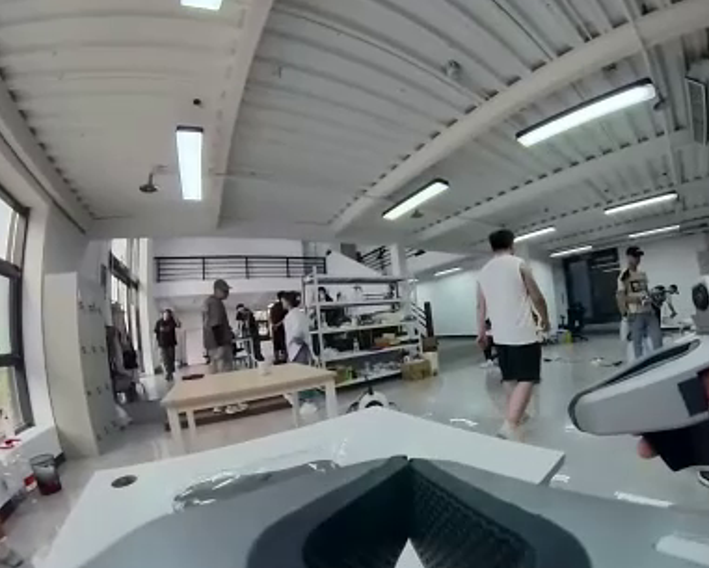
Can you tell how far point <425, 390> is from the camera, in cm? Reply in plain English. Relative to the camera, point <425, 390> sits at a depth of 380.0 cm.
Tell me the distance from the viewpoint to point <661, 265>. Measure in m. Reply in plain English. The distance between the lens and point <661, 265> is 4.039 m.
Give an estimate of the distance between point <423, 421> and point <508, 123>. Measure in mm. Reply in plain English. The distance of point <423, 421> from point <508, 123> is about 3088 mm.
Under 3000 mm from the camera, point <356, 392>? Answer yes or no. No
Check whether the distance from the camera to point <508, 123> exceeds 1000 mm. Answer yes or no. Yes
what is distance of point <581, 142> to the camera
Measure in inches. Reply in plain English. Point <581, 142> appears at a camera distance of 101.5 in.
